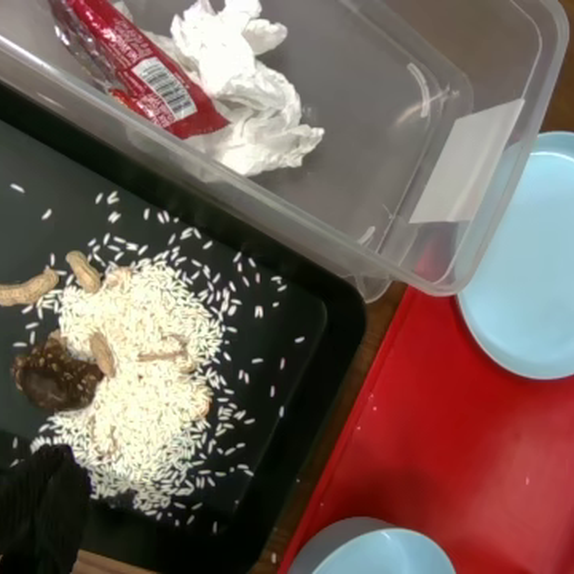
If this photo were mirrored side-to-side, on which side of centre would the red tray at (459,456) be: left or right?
Left

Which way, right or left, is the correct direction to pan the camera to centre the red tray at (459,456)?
Right

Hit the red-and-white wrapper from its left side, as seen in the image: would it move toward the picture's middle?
Yes

